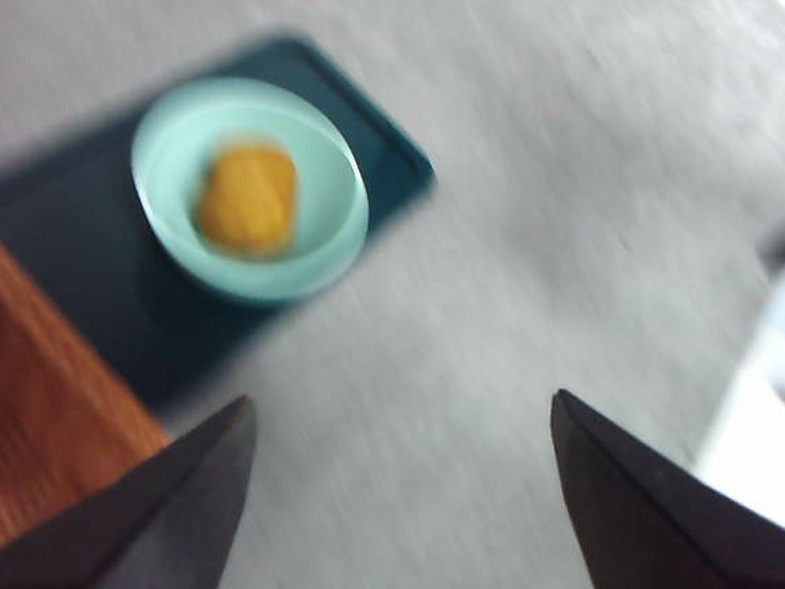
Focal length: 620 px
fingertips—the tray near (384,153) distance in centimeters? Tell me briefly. Around 34.9 cm, I'd say.
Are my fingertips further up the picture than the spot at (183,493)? Yes.
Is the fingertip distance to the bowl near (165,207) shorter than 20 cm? No.
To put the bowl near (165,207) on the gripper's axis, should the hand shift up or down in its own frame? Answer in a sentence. Move the gripper down.
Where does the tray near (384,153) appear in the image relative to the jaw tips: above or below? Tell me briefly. In the image, the tray near (384,153) is above the jaw tips.
